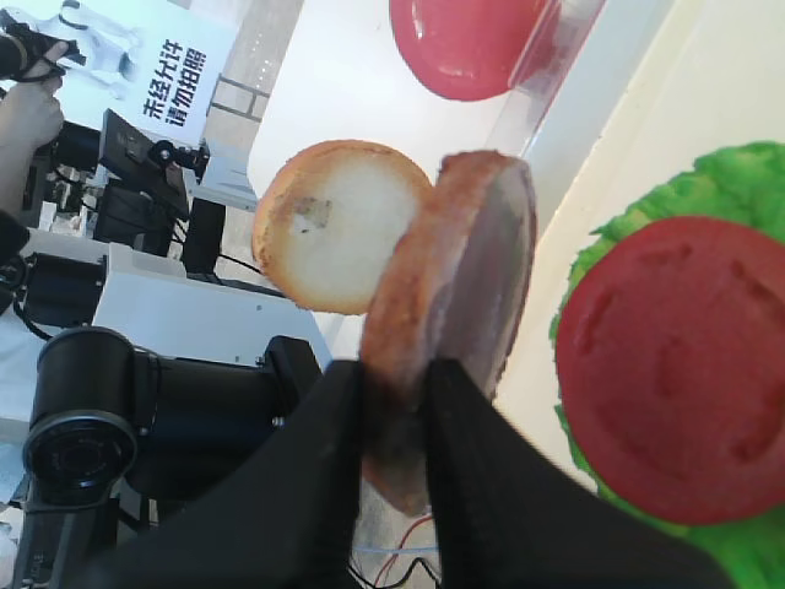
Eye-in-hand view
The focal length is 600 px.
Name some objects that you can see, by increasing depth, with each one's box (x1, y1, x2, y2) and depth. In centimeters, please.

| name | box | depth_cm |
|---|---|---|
| red tomato slice | [557, 217, 785, 525] | 16.8 |
| green lettuce leaf | [550, 142, 785, 589] | 17.2 |
| red tomato slice | [390, 0, 548, 101] | 25.7 |
| white sign | [0, 0, 236, 145] | 234.4 |

